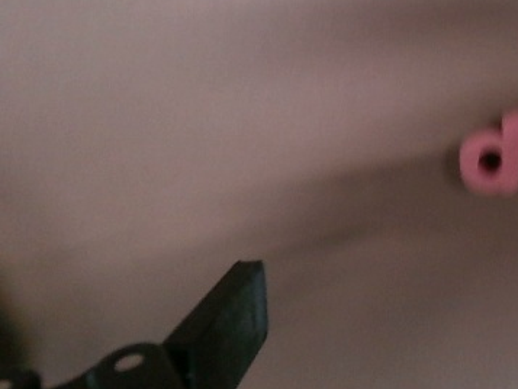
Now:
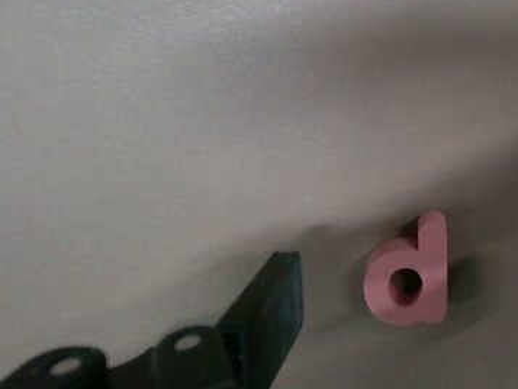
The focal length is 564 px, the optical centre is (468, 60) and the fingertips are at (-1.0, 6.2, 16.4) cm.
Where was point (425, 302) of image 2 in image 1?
[503, 179]
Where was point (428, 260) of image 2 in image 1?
[509, 145]
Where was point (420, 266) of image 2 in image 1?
[503, 149]
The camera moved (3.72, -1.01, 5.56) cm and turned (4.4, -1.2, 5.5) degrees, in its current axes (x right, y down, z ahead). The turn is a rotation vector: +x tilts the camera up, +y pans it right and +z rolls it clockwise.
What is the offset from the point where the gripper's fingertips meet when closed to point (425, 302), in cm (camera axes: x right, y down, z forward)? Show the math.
Same point in image 1: (503, 179)
Lens distortion: small
With the camera's turn undone = (503, 179) rotated by (-4.4, 1.2, -5.5) degrees = (529, 221)
Parallax in x = 529 − 425 = 104 px
Pixels from centre = 529 − 468 = 61 px
Depth = (focal length × move right − pixels from centre × move ahead) ÷ parallax = (564 × 3.72 − 61 × 5.56) ÷ 104 = (2098.08 − 339.16) ÷ 104 = 1758.92 ÷ 104 = 16.9 cm
Right of the camera = (x − centre x) × depth ÷ focal length = (425 − 468) × 16.9 ÷ 564 = -1.3 cm
Down from the camera = (y − centre y) × depth ÷ focal length = (302 − 60) × 16.9 ÷ 564 = 7.3 cm
From the fingertips = (right, down, depth) − fingertips = (-1.3, 7.3, 16.9) − (-1.0, 6.2, 16.4) = (-0.3, 1.1, 0.5) cm
Would closing now pinch that exact spot? maybe
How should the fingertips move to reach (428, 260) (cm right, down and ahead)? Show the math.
Same point in image 1: (509, 145)
Lens distortion: small
With the camera's turn undone = (509, 145) rotated by (-4.4, 1.2, -5.5) degrees = (532, 185)
Parallax in x = 532 − 428 = 104 px
Pixels from centre = 532 − 468 = 64 px
Depth = (focal length × move right − pixels from centre × move ahead) ÷ parallax = (564 × 3.72 − 64 × 5.56) ÷ 104 = (2098.08 − 355.84) ÷ 104 = 1742.24 ÷ 104 = 16.8 cm
Right of the camera = (x − centre x) × depth ÷ focal length = (428 − 468) × 16.8 ÷ 564 = -1.2 cm
Down from the camera = (y − centre y) × depth ÷ focal length = (260 − 60) × 16.8 ÷ 564 = 6.0 cm
From the fingertips = (right, down, depth) − fingertips = (-1.2, 6.0, 16.8) − (-1.0, 6.2, 16.4) = (-0.2, -0.2, 0.4) cm
Would closing now pinch that exact spot? yes
